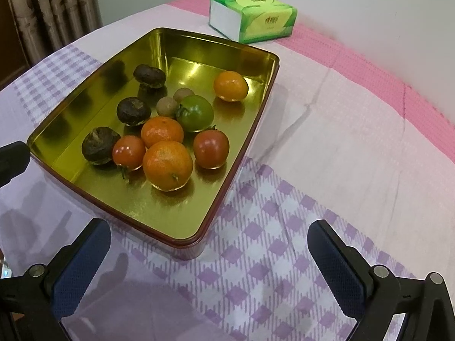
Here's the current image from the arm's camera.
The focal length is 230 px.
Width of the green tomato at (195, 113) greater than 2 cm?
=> Yes.
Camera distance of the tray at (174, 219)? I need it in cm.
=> Its depth is about 18.6 cm.
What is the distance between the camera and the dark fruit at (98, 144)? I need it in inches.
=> 7.7 in.
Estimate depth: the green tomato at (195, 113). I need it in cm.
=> I'd estimate 21.9 cm.
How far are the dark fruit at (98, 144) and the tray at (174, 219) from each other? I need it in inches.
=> They're about 3.8 in apart.
